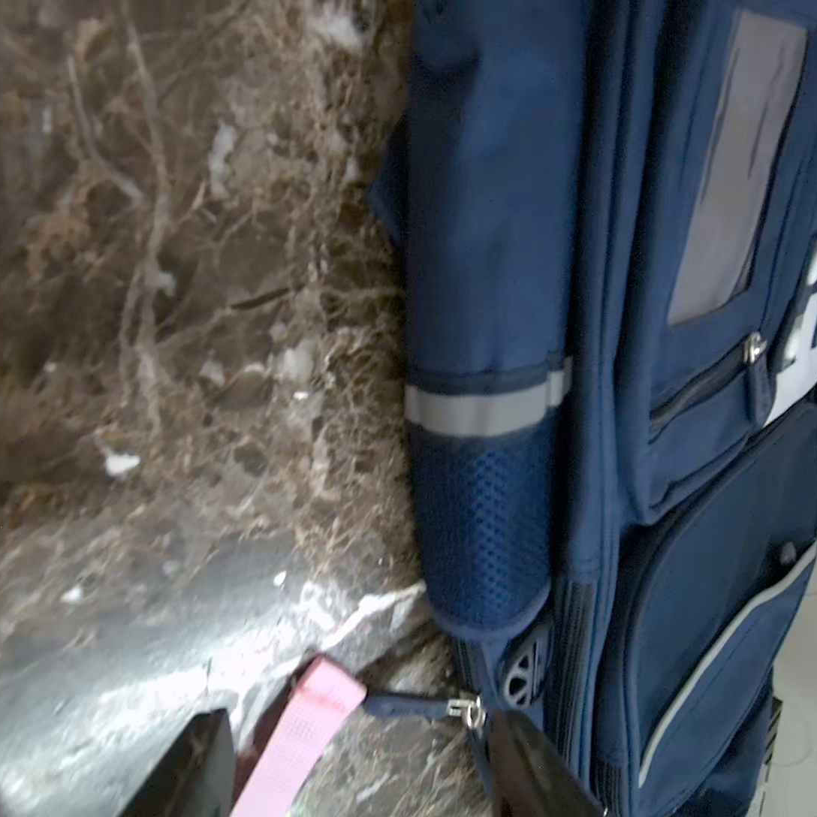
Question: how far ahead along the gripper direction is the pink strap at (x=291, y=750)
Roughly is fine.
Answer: 4 cm.

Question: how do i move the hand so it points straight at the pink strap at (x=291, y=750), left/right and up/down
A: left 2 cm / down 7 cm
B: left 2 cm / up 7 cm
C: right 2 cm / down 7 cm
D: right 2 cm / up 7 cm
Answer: A

